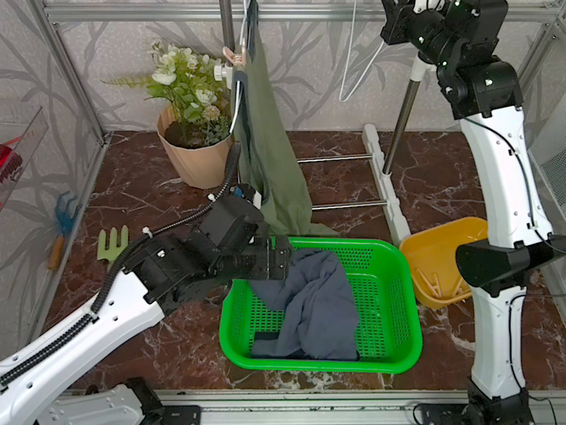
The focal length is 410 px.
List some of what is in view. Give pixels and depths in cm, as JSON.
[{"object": "wooden clothespin on green top", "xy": [234, 59], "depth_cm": 62.6}]
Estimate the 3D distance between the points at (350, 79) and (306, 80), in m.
0.122
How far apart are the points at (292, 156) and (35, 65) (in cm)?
64.5
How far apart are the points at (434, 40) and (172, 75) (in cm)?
56.5
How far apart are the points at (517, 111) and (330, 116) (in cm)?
71.8
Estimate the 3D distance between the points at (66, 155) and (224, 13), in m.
0.671
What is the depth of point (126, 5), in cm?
95.7
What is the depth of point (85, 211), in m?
1.062
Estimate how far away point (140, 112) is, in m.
1.212
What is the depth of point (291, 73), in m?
1.119
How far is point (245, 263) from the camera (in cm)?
60.7
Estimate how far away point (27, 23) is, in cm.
93.1
